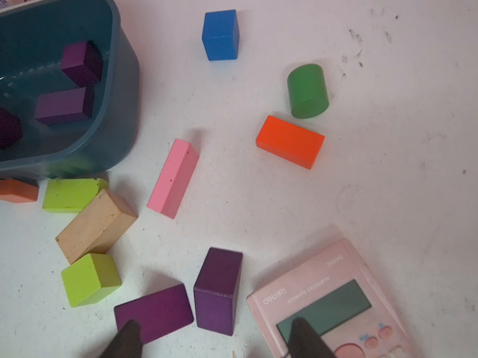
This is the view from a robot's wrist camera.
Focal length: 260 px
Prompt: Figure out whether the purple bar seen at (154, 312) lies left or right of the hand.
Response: Left, I think.

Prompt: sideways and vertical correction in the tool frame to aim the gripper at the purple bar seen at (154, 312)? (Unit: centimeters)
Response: Shift 4.6 centimeters left and 8.1 centimeters down.

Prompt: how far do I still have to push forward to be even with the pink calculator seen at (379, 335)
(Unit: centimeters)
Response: About 5.0 centimeters.

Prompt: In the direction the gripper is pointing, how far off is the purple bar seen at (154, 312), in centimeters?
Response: It's 7.5 centimeters.

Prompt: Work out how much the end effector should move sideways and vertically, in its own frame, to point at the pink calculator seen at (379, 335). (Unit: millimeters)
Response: It's 106 millimeters right and 70 millimeters down.

